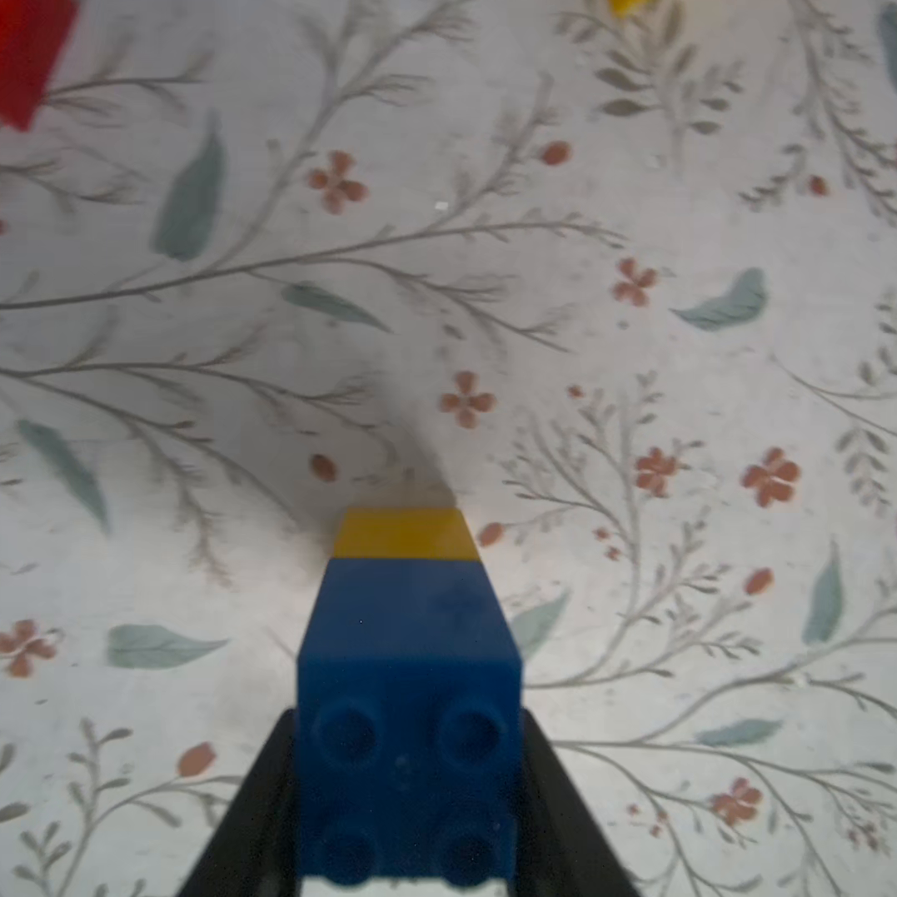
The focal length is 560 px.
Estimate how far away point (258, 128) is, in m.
0.140
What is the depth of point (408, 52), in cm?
14.1
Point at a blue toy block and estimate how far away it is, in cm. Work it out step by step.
Location: (409, 688)
Opposite edges: (297, 720), (521, 723)
Apparent span = √((521 − 297)² + (723 − 720)²) = 224 px
Real span ≈ 3.1 cm
Distance from the camera = focal length × real span ÷ apparent span = 560 × 3.1 ÷ 224 = 7.8 cm
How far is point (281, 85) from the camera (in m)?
0.139
